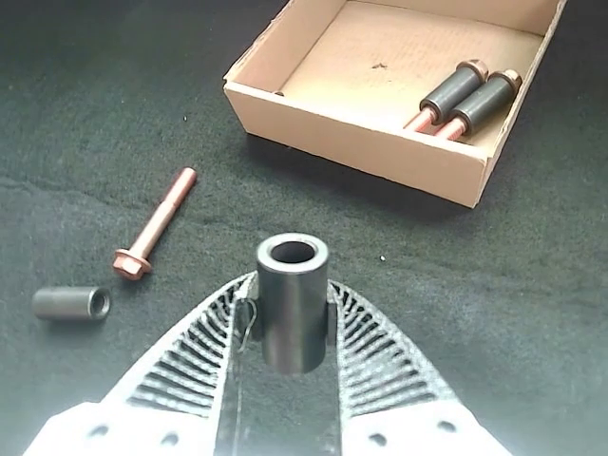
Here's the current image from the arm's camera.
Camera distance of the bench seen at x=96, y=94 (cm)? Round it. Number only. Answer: 35
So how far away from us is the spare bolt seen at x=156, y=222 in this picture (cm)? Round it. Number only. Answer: 26
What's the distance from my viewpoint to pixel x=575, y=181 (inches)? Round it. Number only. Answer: 9
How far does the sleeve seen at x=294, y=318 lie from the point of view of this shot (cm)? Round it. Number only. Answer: 11
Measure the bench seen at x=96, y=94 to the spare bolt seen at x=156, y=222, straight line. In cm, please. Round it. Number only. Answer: 17
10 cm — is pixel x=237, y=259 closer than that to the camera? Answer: no
